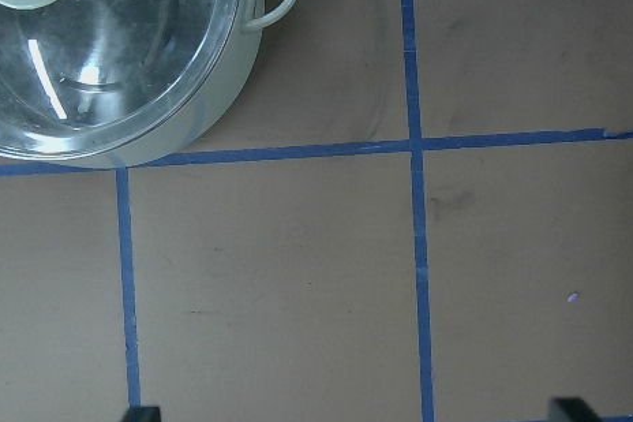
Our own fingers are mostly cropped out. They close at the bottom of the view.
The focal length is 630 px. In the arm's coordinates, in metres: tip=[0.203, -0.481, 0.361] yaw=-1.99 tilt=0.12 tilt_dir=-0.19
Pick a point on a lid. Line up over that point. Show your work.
Lid: at (123, 32)
Going straight down, the gripper lands at: (332, 263)
Gap right in the image ~ -0.146 m
Gap up in the image ~ 0.176 m
Image right, in the arm's axes = (cos(yaw), sin(yaw)) = (cos(-1.99), sin(-1.99)) = (-0.407, -0.913)
Image up, in the arm's axes = (-sin(yaw), cos(yaw)) = (0.913, -0.407)
Move = gap right * image right + gap up * image up = -0.146 * (-0.407, -0.913) + 0.176 * (0.913, -0.407) = (0.220, 0.062) m
Target = tip + move = (0.203, -0.481) + (0.220, 0.062) = (0.423, -0.419) m
Distance to move = sqrt(0.220**2 + 0.062**2) = 0.229 m
Lined up before the move (within 0.02 m)? 0.229 >= 0.02, so no
